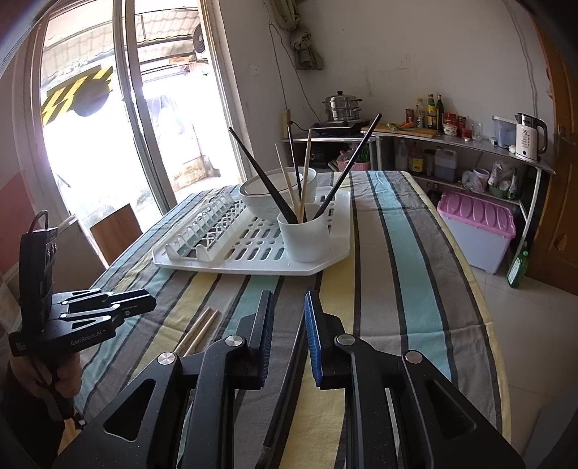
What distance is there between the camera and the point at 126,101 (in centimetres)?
82.8

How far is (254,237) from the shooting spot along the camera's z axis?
41.0 cm

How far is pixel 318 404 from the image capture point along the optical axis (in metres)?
0.158

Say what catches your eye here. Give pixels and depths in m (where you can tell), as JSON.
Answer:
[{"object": "metal shelf", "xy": [452, 141], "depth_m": 0.838}, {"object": "big glass door", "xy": [145, 118]}]

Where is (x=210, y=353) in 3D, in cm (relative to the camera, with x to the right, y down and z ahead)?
(-2.8, 4.0, 7.0)

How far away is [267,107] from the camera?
54.52 inches

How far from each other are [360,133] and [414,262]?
1.223 meters

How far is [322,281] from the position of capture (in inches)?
11.37

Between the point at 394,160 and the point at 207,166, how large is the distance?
233.0cm

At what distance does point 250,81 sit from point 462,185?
1584 millimetres

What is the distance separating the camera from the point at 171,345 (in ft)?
0.772

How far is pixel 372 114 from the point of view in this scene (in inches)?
55.90

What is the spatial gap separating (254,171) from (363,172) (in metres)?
1.124

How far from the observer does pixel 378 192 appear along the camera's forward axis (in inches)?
18.88

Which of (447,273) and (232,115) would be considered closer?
(447,273)

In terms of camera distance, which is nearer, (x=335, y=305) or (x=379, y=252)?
(x=335, y=305)

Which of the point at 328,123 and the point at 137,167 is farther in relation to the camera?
the point at 328,123

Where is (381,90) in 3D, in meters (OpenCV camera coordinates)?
(0.698, -1.126, 1.261)
